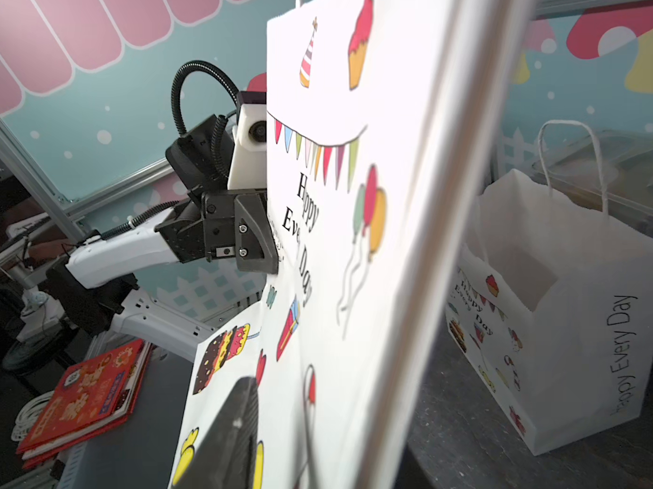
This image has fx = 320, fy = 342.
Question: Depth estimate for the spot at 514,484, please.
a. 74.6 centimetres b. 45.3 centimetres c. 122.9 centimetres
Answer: b

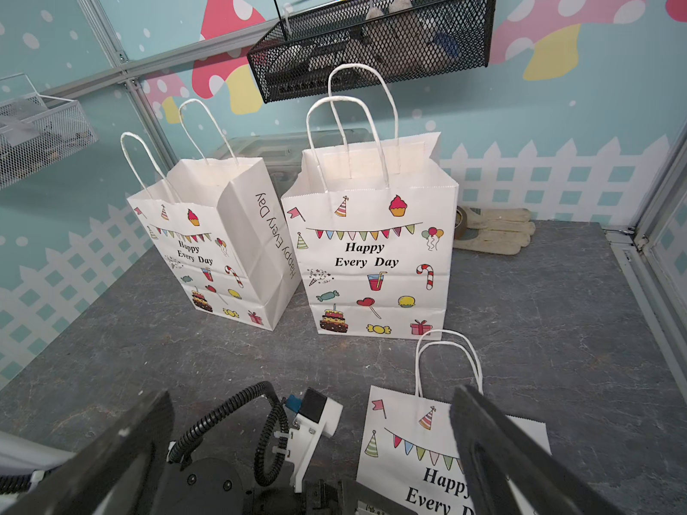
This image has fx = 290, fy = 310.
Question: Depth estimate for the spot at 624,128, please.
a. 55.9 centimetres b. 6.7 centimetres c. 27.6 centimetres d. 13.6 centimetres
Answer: a

